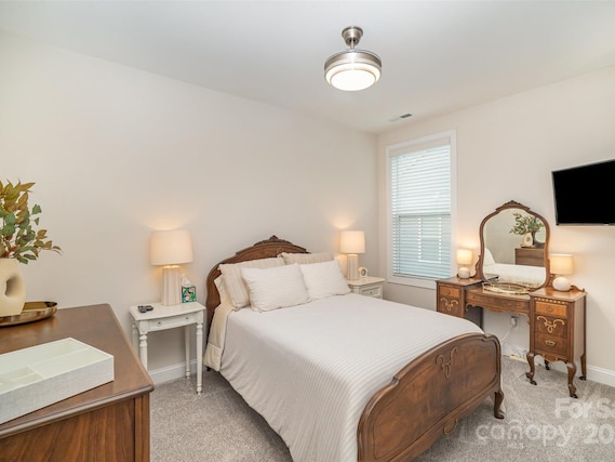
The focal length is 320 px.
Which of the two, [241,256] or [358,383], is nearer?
[358,383]

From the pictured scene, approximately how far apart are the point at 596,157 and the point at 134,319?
4125 millimetres

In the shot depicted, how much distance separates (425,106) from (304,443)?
3.39 meters

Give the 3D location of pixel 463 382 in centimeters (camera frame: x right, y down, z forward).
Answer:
(95, 93, 190)

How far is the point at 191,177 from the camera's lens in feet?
9.93

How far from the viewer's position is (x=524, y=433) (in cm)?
202

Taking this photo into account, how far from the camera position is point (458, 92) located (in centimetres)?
313

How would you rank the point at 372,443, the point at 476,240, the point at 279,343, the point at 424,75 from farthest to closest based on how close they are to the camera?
the point at 476,240 → the point at 424,75 → the point at 279,343 → the point at 372,443

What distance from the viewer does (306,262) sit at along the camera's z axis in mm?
3443

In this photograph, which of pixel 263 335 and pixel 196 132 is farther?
pixel 196 132

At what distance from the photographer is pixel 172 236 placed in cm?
270

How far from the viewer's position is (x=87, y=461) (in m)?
0.85

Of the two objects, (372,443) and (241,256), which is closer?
(372,443)

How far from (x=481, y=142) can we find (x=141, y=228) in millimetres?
3577

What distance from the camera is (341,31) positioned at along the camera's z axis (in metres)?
2.15

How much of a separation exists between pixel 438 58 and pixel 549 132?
4.66ft

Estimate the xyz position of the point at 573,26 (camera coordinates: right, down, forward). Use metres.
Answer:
(1.81, -1.39, 2.07)

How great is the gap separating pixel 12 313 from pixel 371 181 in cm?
398

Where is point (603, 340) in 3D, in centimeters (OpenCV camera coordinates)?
(260, 96, 267)

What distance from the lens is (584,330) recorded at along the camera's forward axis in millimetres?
2725

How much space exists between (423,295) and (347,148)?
2.19 metres

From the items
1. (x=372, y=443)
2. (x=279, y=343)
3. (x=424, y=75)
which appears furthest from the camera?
(x=424, y=75)

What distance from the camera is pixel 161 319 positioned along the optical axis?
2496 mm
